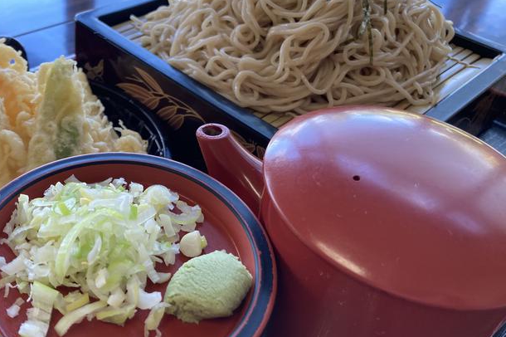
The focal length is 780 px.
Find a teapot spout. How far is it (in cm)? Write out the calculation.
Pixel: (231, 163)
Edge pixels: (202, 125), (259, 212)
Apparent size = sqrt((259 - 202)^2 + (212 - 125)^2) = 104 px
Physical size: about 3.6 cm
Depth = focal length * physical size / apparent size = 780 * 3.6 / 104 = 27.0 cm
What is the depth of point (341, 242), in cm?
22.5
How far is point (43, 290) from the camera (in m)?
0.24
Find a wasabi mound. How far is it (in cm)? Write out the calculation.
Pixel: (207, 287)
Edge pixels: (167, 309), (247, 270)
Apparent size = sqrt((247 - 167)^2 + (309 - 270)^2) = 89 px
Physical size: about 2.7 cm
Depth = focal length * physical size / apparent size = 780 * 2.7 / 89 = 23.7 cm
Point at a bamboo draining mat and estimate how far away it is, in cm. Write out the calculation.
Pixel: (445, 85)
Edge pixels: (116, 28), (481, 71)
Apparent size = sqrt((481 - 116)^2 + (71 - 28)^2) = 368 px
Physical size: about 18.6 cm
Depth = focal length * physical size / apparent size = 780 * 18.6 / 368 = 39.4 cm
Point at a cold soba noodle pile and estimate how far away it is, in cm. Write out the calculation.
Pixel: (307, 26)
Edge pixels: (138, 26), (451, 29)
Apparent size = sqrt((451 - 138)^2 + (29 - 26)^2) = 313 px
Physical size: about 15.0 cm
Depth = focal length * physical size / apparent size = 780 * 15.0 / 313 = 37.4 cm
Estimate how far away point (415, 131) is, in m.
0.25
